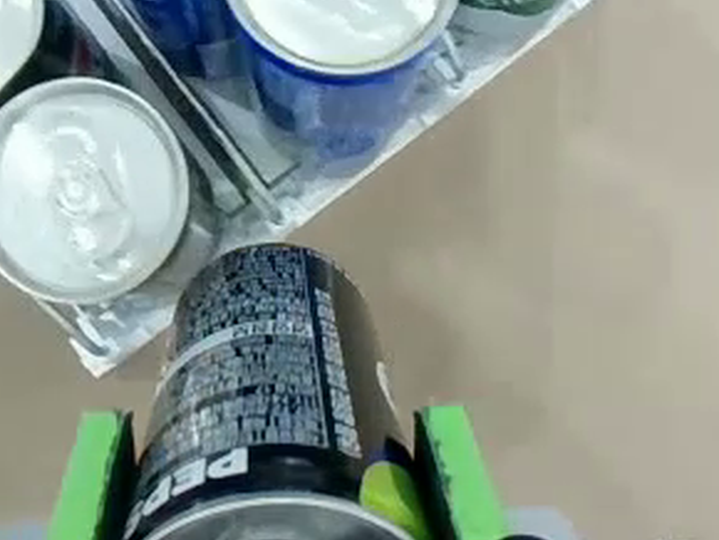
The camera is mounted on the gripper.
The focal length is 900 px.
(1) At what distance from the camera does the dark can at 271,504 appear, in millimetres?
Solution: approx. 113 mm
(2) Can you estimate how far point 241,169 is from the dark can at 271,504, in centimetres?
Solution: approx. 21.6 cm
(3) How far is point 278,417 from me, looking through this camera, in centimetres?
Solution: approx. 13.1 cm
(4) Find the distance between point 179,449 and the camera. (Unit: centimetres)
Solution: approx. 12.9 cm
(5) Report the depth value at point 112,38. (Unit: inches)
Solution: approx. 12.5 in
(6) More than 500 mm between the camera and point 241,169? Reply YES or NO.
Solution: NO
